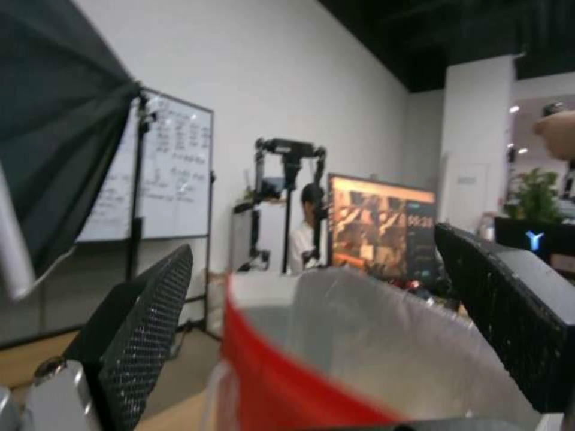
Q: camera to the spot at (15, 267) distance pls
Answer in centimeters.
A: about 61.2 cm
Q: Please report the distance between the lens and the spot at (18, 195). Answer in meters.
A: about 0.624 m
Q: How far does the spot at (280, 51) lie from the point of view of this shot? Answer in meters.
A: about 3.055 m
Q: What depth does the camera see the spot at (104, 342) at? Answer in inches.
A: about 2.6 in
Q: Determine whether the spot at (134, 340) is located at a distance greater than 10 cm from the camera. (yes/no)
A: no
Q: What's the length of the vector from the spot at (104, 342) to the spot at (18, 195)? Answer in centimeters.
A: about 77.1 cm
